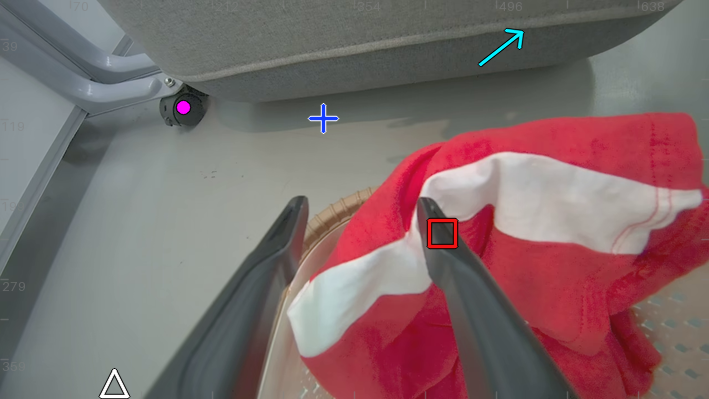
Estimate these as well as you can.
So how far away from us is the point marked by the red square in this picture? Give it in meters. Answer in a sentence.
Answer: The camera sees the point marked by the red square at a depth of 0.088 m.
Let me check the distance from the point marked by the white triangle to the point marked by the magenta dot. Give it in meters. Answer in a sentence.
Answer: The real-world distance between the point marked by the white triangle and the point marked by the magenta dot is approximately 0.382 m.
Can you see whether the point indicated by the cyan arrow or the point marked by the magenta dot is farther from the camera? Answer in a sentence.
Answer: Between the point indicated by the cyan arrow and the point marked by the magenta dot, the object deeper in the scene is the point marked by the magenta dot.
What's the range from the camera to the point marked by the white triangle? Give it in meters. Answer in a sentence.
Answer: Seen from the camera, the point marked by the white triangle lies at a depth of 0.294 m.
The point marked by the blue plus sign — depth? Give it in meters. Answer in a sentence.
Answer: The point marked by the blue plus sign lies at roughly 0.408 m from the camera.
